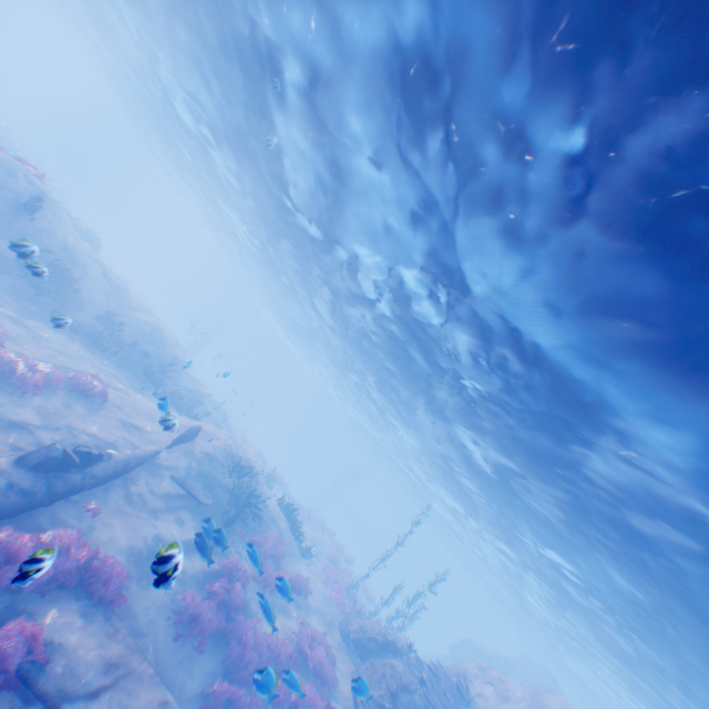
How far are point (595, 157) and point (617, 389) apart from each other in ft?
18.3

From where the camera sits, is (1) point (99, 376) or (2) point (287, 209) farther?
(2) point (287, 209)

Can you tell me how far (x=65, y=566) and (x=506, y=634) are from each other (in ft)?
264

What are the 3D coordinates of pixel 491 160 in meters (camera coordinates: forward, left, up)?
(7.72, -2.98, 4.23)

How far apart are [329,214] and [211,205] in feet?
97.0

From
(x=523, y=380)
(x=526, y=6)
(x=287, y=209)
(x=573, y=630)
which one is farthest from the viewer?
(x=573, y=630)

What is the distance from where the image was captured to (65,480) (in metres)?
8.89

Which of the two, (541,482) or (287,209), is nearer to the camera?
(541,482)

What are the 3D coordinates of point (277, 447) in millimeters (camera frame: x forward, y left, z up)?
(69438, 15081, -18119)

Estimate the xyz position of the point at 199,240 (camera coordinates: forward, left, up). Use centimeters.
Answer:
(7844, 3419, 2512)

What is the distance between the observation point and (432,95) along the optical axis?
792 centimetres

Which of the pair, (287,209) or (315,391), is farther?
(315,391)

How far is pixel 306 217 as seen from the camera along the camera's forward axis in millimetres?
18578

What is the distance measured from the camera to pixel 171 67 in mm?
21312

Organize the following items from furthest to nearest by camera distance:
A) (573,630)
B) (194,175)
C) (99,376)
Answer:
(194,175) → (573,630) → (99,376)

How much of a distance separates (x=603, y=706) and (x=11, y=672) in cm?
4980

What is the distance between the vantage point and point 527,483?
16562 mm

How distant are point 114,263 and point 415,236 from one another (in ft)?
151

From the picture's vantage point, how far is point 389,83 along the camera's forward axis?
8.70m

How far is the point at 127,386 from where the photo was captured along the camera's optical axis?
1608cm

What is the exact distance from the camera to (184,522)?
11898 millimetres

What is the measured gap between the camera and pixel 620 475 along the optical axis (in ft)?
35.2

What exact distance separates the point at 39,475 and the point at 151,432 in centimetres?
543
